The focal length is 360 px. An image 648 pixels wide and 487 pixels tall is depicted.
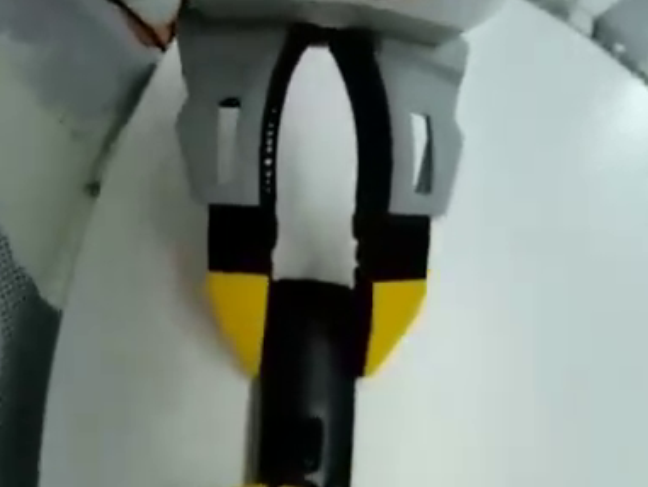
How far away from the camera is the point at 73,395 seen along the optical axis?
0.401 ft

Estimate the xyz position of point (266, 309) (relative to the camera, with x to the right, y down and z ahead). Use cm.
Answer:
(-2.1, 2.3, 12.7)

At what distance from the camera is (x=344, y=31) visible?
0.361 feet

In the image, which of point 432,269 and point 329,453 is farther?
point 432,269

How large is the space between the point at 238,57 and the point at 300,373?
0.378 ft

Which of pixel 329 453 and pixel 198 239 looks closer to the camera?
pixel 329 453

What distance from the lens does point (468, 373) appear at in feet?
0.54

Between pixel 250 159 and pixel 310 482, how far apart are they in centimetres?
11.7

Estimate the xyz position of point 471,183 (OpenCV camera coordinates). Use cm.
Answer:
(9.8, -4.2, 22.2)

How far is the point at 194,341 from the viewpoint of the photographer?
0.14m

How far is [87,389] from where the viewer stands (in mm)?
125

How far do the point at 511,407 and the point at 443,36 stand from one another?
172mm

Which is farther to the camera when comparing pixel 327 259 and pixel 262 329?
pixel 327 259

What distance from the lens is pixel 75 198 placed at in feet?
2.60

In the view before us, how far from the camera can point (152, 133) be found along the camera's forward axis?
0.641 ft

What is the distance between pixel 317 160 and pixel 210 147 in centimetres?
10.3

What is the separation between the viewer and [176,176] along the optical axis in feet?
0.60
